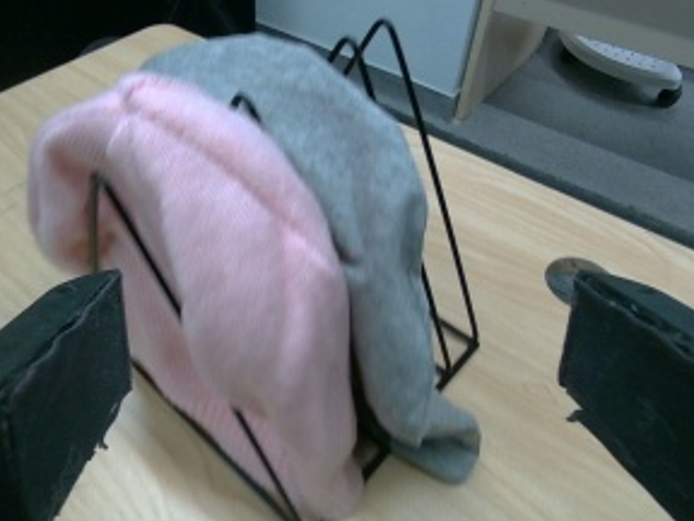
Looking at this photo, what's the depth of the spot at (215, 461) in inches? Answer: That's 11.0 inches.
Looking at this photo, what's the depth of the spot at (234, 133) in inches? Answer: That's 6.6 inches.
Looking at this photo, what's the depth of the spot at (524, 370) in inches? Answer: That's 13.0 inches.
